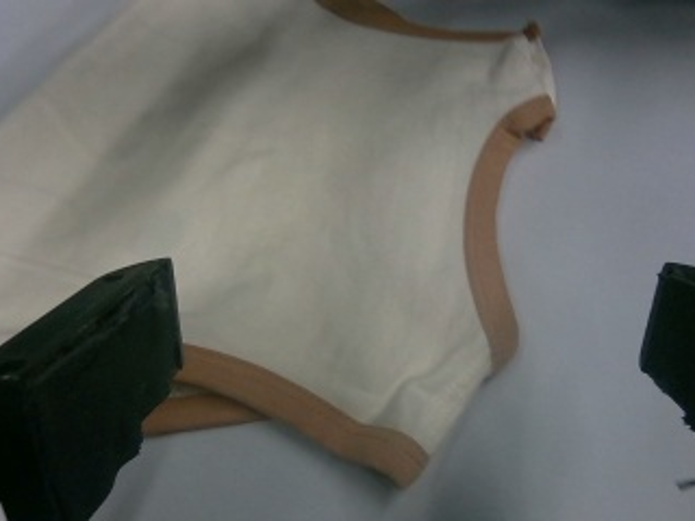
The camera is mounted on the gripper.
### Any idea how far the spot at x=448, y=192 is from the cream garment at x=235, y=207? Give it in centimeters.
8.6 cm

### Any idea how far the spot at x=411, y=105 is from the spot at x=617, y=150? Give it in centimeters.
9.2 cm

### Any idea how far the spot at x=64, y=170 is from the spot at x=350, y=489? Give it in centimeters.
17.9 cm

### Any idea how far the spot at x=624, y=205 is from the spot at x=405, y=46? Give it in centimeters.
13.2 cm

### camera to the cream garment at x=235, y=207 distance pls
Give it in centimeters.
19.2 cm

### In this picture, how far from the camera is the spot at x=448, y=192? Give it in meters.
0.189 m

